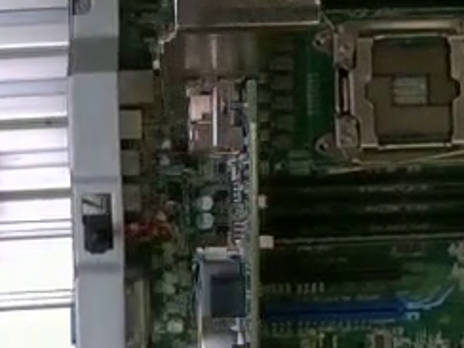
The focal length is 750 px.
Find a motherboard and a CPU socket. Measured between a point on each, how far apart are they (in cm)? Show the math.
Motherboard: pixel (442, 164), depth ≈ 39.8 cm
CPU socket: pixel (409, 75), depth ≈ 39.6 cm
Difference across the image ≈ 5.0 cm
Depth difference = 39.8 − 39.6 = 0.2 cm
Distance = √(difference across the image² + depth difference²) = √(5.0² + 0.2²) = 5.0 cm
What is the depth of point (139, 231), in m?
0.391
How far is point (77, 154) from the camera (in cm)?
24.9
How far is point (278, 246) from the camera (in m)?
0.396
